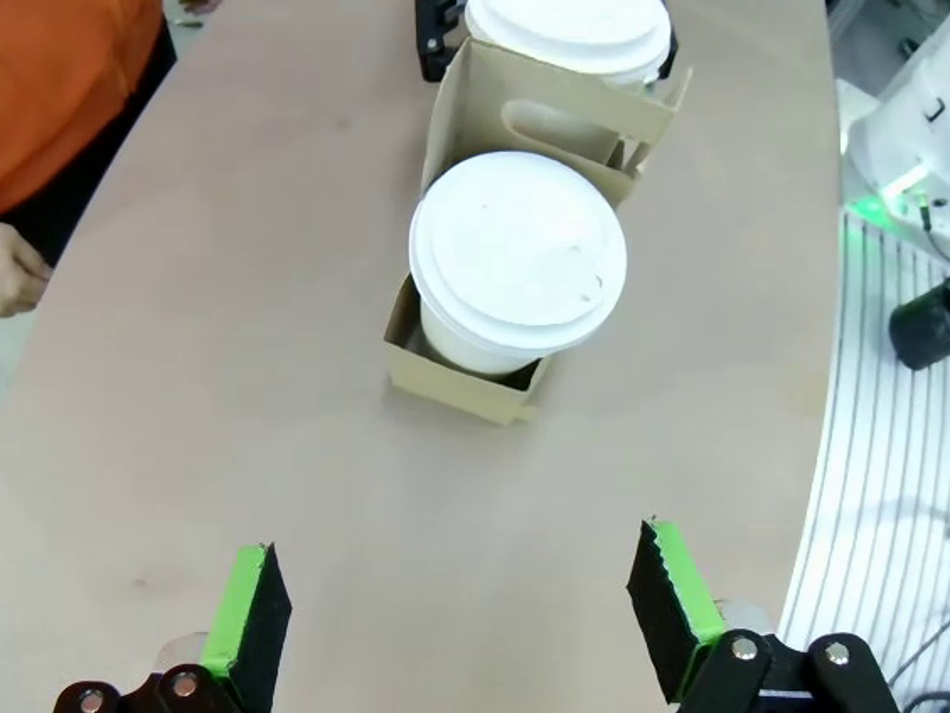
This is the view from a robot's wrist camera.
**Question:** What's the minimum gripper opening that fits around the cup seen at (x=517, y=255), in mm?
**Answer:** 89 mm.

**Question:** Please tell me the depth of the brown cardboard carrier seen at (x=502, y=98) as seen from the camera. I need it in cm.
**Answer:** 24.0 cm.

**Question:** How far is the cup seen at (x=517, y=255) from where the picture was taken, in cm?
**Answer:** 23.8 cm.

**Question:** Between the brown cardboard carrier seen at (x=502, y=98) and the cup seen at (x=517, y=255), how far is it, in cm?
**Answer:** 7.2 cm.

